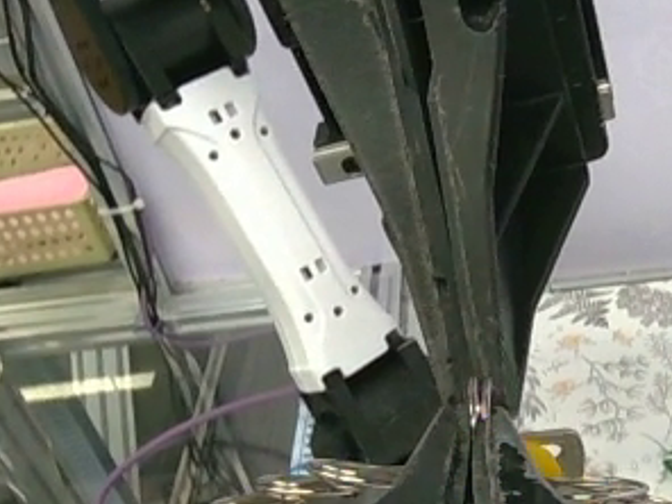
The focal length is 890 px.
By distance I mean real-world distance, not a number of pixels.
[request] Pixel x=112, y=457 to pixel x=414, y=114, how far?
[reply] About 64.8 cm.
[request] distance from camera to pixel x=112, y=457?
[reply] About 76.0 cm.
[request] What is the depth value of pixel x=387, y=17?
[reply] About 17.5 cm.
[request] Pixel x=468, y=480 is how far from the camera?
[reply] About 10.8 cm.
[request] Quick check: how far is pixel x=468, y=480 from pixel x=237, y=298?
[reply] About 80.3 cm.
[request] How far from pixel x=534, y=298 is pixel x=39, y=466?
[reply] About 66.5 cm.
